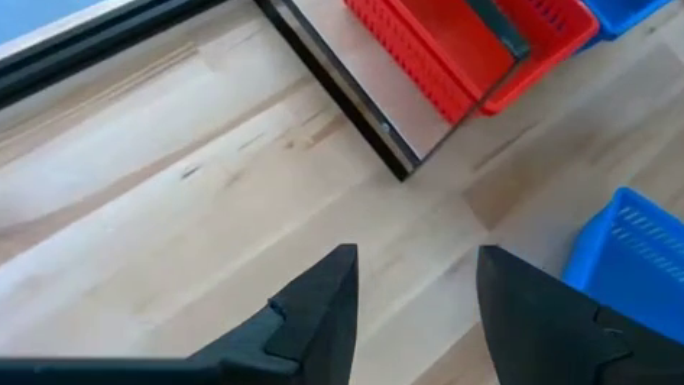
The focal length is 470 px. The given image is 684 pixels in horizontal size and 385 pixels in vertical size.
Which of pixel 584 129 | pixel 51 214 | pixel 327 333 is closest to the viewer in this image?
pixel 327 333

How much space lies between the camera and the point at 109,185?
1.093 ft

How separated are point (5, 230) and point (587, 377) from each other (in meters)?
0.36

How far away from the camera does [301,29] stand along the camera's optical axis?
38.5cm

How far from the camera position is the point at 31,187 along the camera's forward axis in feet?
1.07

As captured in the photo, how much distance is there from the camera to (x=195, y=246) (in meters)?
0.33

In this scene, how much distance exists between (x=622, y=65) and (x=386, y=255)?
0.978 feet

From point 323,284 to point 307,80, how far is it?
0.31m

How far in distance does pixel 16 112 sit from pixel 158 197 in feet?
0.37

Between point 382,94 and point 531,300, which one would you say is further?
point 382,94

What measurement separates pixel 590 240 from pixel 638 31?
0.25 m

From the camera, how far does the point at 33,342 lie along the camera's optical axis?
0.31 metres

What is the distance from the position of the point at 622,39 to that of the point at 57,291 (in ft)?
1.69

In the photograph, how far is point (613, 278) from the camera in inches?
14.17

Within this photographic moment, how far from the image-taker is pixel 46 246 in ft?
1.05

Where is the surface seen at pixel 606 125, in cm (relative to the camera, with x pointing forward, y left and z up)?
(40.0, -23.8, 6.1)

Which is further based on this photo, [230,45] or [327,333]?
[230,45]

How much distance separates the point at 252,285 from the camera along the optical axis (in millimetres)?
328

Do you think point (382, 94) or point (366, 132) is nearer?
point (382, 94)

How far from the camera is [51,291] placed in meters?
0.31

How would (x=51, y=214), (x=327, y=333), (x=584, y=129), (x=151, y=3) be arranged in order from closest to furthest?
(x=327, y=333) < (x=51, y=214) < (x=151, y=3) < (x=584, y=129)

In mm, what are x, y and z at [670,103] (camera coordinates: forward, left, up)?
(417, -313, 85)

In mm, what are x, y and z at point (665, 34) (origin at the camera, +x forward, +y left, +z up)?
(440, -327, 160)
